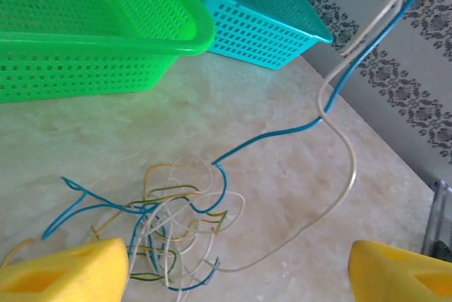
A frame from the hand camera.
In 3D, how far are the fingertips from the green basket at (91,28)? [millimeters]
358
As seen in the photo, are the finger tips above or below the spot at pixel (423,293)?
above
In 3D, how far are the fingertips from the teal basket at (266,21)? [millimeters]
371
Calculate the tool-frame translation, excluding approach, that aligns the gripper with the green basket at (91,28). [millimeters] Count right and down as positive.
-177, -44
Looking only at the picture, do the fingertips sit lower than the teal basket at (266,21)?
yes
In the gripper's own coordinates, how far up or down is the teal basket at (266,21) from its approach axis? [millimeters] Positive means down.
-48
